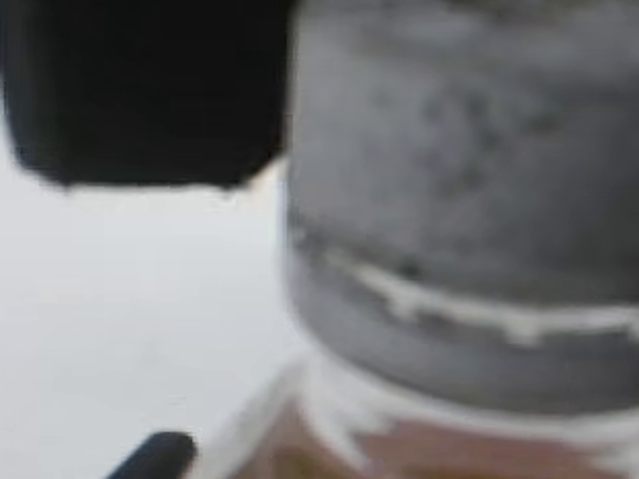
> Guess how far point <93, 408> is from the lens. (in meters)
Roughly 0.314 meters.
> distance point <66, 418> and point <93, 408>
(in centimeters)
Roughly 0.8 centimeters.
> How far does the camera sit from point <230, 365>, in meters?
Roughly 0.330 meters.
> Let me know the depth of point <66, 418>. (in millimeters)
Roughly 311 millimeters.
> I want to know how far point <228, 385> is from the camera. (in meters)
Roughly 0.320 meters.
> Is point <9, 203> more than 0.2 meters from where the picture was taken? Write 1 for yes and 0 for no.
1
